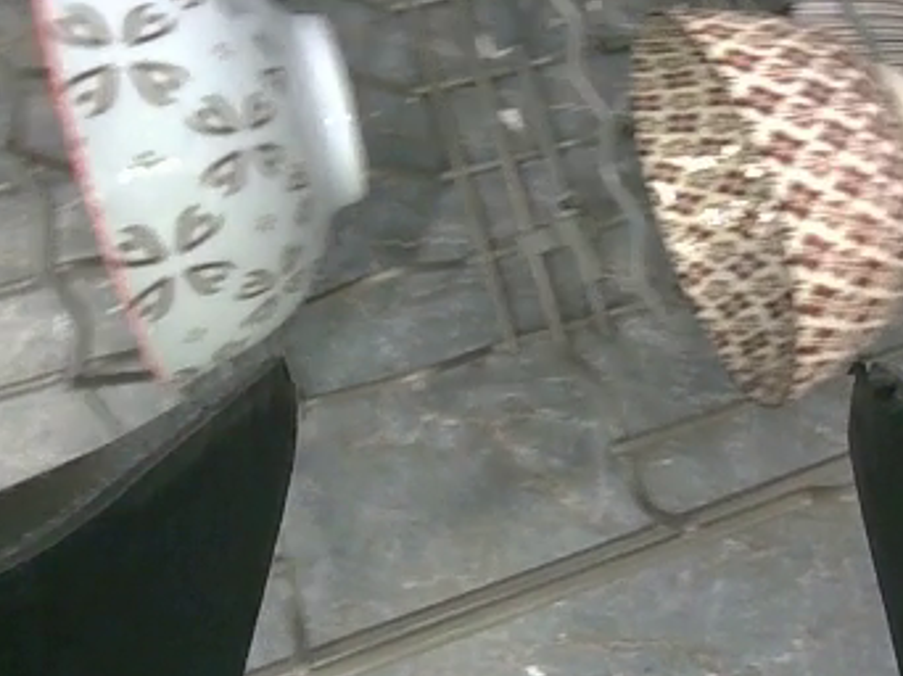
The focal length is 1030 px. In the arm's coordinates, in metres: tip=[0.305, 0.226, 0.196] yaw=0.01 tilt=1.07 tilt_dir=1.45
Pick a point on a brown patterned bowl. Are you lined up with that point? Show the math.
Brown patterned bowl: at (780, 186)
Where the gripper would land, going straight down: (437, 425)
Error right in the picture ≈ 0.065 m
Error up in the picture ≈ 0.050 m
Picture right, in the arm's axes = (cos(yaw), sin(yaw)) = (cos(0.01), sin(0.01)) = (1.000, 0.010)
Picture up, in the arm's axes = (-sin(yaw), cos(yaw)) = (-0.010, 1.000)
Move = error right × picture right + error up × picture up = 0.065 × (1.000, 0.010) + 0.050 × (-0.010, 1.000) = (0.065, 0.051) m
Goal = tip + move = (0.305, 0.226) + (0.065, 0.051) = (0.370, 0.277) m
Distance to move = √(0.065² + 0.051²) = 0.083 m
Lined up (within 0.02 m)? 0.083 ≥ 0.02, so no
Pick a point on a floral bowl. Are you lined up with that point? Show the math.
Floral bowl: at (199, 133)
Where the gripper would land, going straight down: (437, 425)
Error right in the picture ≈ -0.060 m
Error up in the picture ≈ 0.055 m
Picture right, in the arm's axes = (cos(yaw), sin(yaw)) = (cos(0.01), sin(0.01)) = (1.000, 0.010)
Picture up, in the arm's axes = (-sin(yaw), cos(yaw)) = (-0.010, 1.000)
Move = error right × picture right + error up × picture up = -0.060 × (1.000, 0.010) + 0.055 × (-0.010, 1.000) = (-0.061, 0.054) m
Goal = tip + move = (0.305, 0.226) + (-0.061, 0.054) = (0.244, 0.280) m
Distance to move = √((-0.061)² + 0.054²) = 0.081 m
Lined up (within 0.02 m)? 0.081 ≥ 0.02, so no
